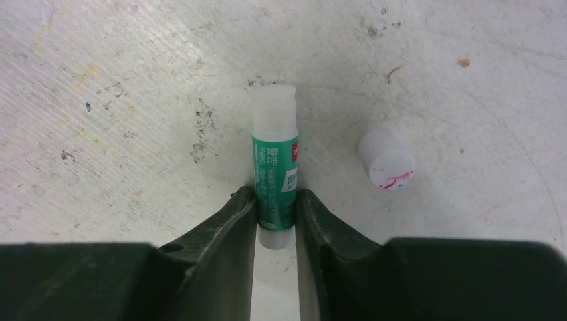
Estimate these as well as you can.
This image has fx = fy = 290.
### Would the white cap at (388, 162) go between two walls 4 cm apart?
Yes

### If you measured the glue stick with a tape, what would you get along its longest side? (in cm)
7.8 cm

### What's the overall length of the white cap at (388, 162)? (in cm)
2.8 cm

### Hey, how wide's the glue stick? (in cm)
1.8 cm

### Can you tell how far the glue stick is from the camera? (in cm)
11.5 cm

